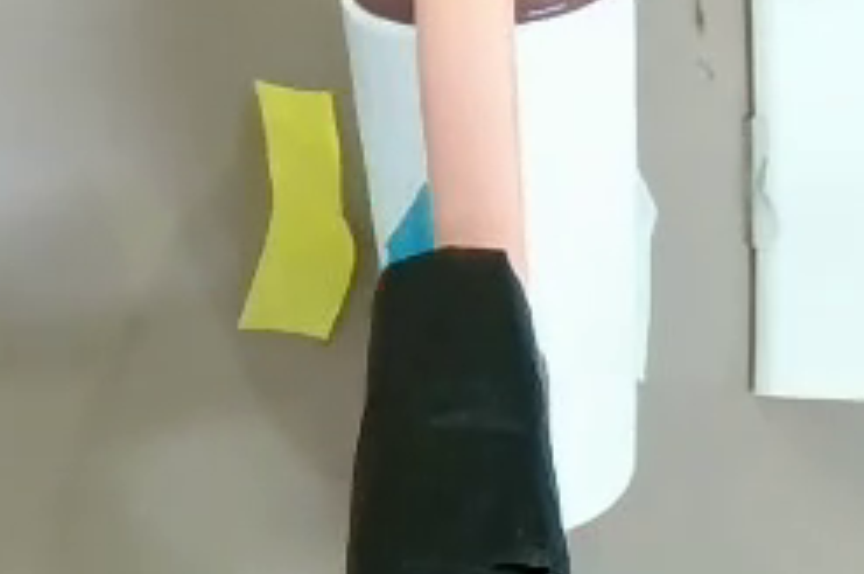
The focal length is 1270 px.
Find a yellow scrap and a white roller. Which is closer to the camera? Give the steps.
Yellow scrap: pixel (299, 211), depth ≈ 23.5 cm
White roller: pixel (578, 187), depth ≈ 18.1 cm
Comparison: 18.1 < 23.5
Answer: white roller
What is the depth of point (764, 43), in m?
0.279
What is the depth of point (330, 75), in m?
0.235
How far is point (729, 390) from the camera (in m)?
0.303
